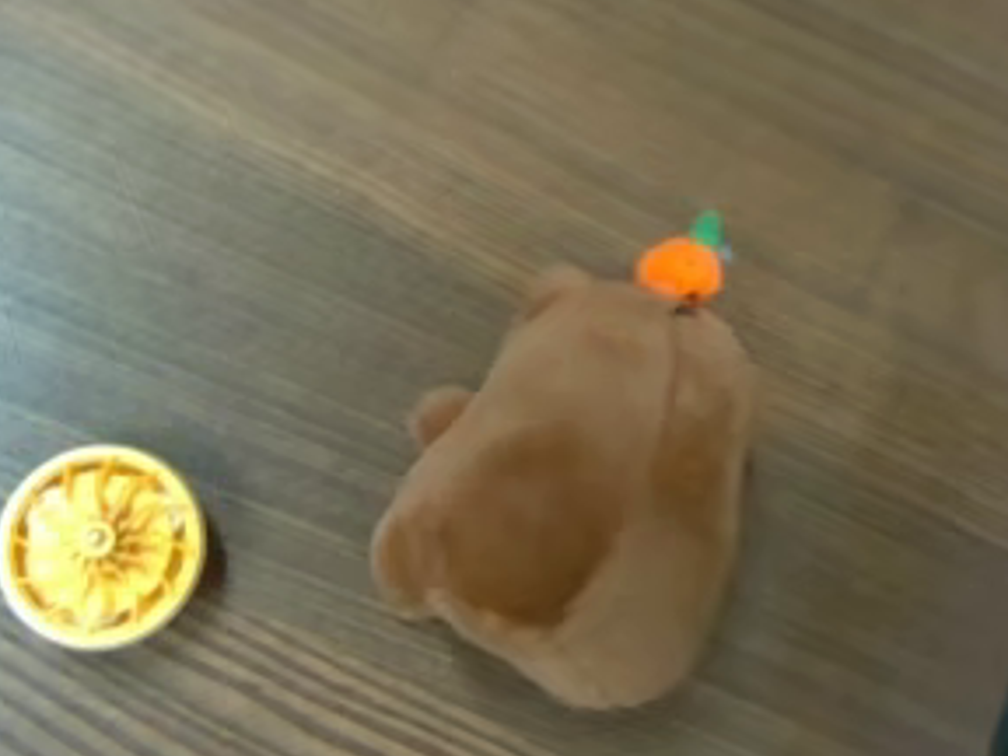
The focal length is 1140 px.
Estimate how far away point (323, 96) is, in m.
0.361
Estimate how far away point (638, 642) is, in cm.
25.7
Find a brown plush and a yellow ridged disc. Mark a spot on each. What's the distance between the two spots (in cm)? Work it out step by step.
Brown plush: pixel (558, 537), depth ≈ 25.2 cm
Yellow ridged disc: pixel (96, 537), depth ≈ 28.4 cm
Difference in the image plane ≈ 11.3 cm
Depth difference = 28.4 - 25.2 = 3.2 cm
Straight-line distance = √(difference in the image plane² + depth difference²) = √(11.3² + 3.2²) = 11.7 cm
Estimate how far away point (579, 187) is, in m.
0.370
